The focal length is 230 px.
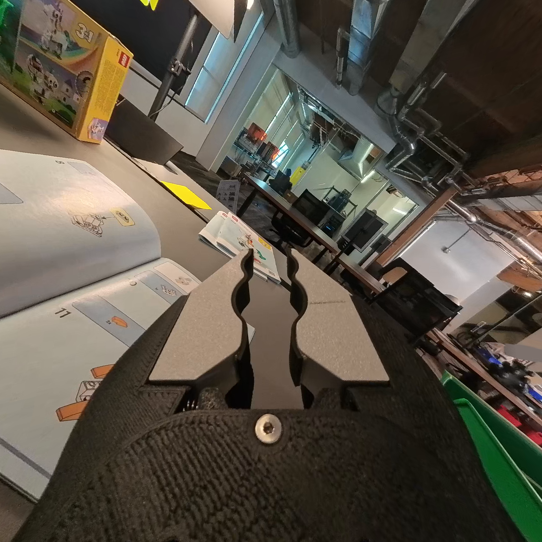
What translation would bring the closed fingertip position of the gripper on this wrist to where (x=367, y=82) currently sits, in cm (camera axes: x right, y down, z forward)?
(173.9, -338.0, 393.6)

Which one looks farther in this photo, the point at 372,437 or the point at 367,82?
the point at 367,82

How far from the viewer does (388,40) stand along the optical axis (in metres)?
3.049

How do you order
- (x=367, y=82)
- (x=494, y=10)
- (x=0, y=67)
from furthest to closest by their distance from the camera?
(x=367, y=82) → (x=494, y=10) → (x=0, y=67)

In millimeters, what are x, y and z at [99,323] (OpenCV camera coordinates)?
(-108, 33, 144)

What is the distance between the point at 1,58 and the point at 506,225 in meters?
6.765

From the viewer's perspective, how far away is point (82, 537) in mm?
37

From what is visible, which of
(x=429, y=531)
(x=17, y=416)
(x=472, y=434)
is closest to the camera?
(x=429, y=531)

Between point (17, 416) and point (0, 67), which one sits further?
point (0, 67)

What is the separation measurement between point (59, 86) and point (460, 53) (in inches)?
162.17

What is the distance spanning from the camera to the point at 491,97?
9.370 ft

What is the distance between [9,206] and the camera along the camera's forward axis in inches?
5.46

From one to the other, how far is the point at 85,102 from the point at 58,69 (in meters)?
0.046

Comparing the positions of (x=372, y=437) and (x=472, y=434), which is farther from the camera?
(x=472, y=434)

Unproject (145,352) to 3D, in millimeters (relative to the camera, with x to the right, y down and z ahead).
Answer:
(-39, 26, 72)

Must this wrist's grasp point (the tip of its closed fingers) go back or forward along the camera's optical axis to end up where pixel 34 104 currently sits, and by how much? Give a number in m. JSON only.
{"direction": "forward", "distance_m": 0.168}

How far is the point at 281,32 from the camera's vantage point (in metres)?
3.816

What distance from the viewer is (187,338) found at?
0.076 meters

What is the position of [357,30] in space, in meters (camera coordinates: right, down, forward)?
(1.036, -2.891, 2.731)

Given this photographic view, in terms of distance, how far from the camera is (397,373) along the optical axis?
6.5 centimetres

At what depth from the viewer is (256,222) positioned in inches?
151.07

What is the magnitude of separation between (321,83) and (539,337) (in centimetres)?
677.6

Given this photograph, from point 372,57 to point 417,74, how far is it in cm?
89.1

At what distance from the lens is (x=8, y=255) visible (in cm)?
12.3

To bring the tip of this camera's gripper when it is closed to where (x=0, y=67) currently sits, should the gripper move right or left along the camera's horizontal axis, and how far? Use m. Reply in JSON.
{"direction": "left", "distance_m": 0.368}

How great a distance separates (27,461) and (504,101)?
15.028 feet

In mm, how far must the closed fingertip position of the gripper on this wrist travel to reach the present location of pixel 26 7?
459
